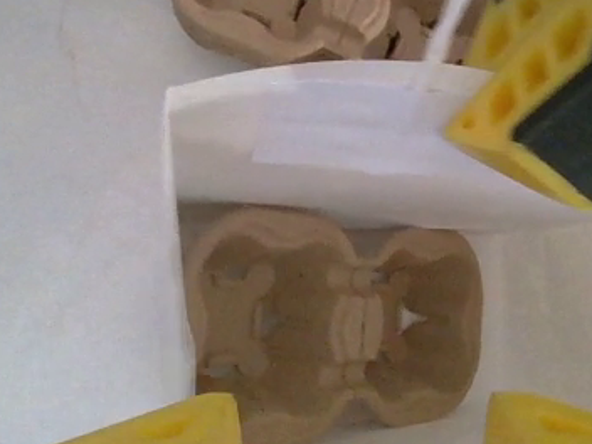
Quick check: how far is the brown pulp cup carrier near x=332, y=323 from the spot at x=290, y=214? It's about 0.070 m.
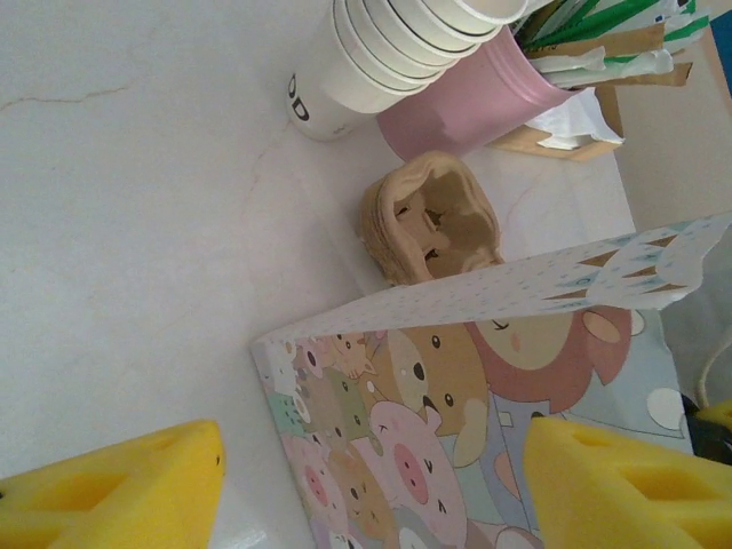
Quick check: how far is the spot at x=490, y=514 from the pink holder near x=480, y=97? It's about 0.291 m.
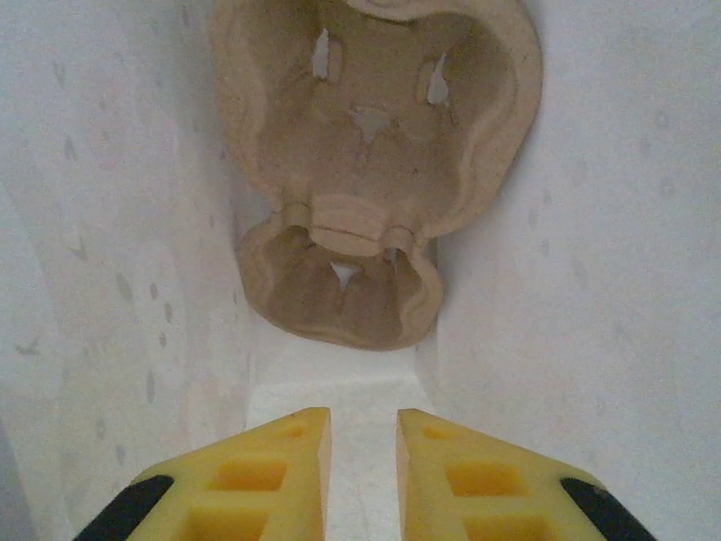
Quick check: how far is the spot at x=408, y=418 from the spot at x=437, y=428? It's about 0.006 m.
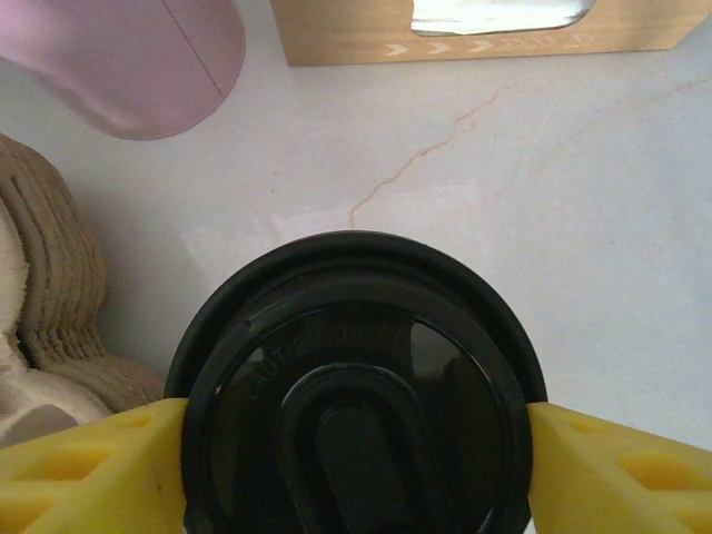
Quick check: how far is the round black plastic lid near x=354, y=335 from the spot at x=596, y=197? It's about 0.190 m.
